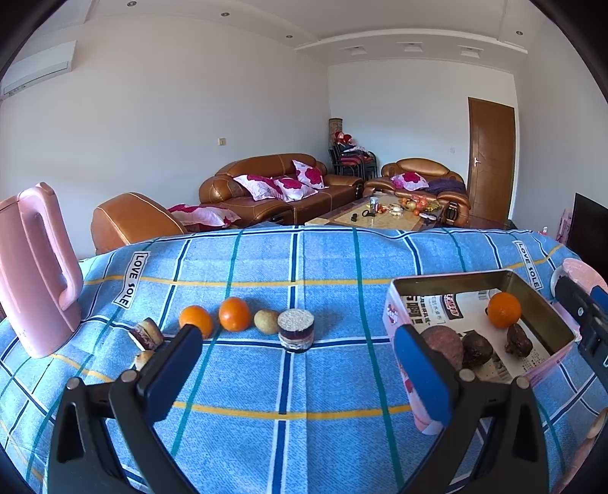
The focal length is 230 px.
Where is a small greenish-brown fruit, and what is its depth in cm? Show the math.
Pixel: (266, 321)
Opposite edges: (265, 334), (266, 309)
Span in pixels = √((266 - 265)² + (334 - 309)²) = 25 px
True span ≈ 2.5 cm
Depth = focal length × true span / span in pixels = 230 × 2.5 / 25 = 23.0 cm
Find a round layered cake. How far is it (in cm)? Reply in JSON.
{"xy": [296, 331], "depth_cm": 19.3}
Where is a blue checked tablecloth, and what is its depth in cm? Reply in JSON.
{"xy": [304, 398], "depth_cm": 15.8}
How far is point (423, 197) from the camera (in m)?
1.712
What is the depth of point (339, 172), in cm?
366.7
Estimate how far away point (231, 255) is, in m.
0.294
